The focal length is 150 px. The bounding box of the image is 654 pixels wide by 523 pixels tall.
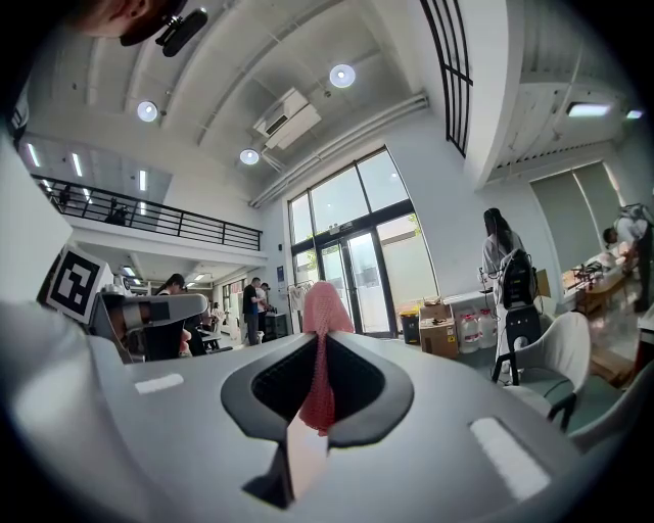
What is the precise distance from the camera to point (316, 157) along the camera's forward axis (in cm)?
362.2

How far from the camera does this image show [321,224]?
4073mm

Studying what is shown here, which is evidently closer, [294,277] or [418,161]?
[418,161]

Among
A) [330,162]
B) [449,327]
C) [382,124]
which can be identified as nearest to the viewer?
[449,327]

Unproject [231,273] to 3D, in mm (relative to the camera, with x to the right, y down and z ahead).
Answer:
(-3639, 609, 5575)

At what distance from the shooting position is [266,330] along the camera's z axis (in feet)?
13.069

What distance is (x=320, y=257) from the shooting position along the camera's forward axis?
390.6 centimetres

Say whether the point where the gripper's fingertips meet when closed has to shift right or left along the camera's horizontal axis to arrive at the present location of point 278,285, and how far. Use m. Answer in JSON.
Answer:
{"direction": "left", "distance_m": 1.288}

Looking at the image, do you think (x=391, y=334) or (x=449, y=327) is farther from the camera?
(x=391, y=334)

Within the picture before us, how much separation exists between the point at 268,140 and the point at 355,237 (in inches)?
128.12

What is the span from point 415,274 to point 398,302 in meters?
0.629

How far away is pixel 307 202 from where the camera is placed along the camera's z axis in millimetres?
4501

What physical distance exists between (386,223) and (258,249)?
392.9 cm

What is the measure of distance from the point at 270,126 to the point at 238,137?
1.788 metres

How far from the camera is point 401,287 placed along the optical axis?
2.733 meters

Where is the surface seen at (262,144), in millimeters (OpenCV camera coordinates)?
(-1843, -3380, 3848)

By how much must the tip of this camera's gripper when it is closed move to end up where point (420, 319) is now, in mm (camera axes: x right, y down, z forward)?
(1430, 855, 1884)

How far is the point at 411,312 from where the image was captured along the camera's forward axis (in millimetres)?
2378

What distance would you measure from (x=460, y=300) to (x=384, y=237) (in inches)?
72.34

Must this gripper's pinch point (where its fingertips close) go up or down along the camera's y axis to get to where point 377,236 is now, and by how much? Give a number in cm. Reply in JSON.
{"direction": "up", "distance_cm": 49.7}

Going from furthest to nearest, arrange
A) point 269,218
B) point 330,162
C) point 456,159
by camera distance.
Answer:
point 269,218 > point 330,162 > point 456,159

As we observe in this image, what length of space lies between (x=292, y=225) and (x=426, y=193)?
12.033 feet

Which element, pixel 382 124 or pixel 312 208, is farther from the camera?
pixel 312 208

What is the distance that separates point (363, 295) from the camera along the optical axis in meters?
3.156

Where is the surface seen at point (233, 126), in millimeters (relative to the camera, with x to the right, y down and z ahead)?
(-2456, -3580, 3095)

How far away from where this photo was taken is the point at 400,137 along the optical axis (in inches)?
106.43

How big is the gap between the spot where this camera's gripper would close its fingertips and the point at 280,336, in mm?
4292
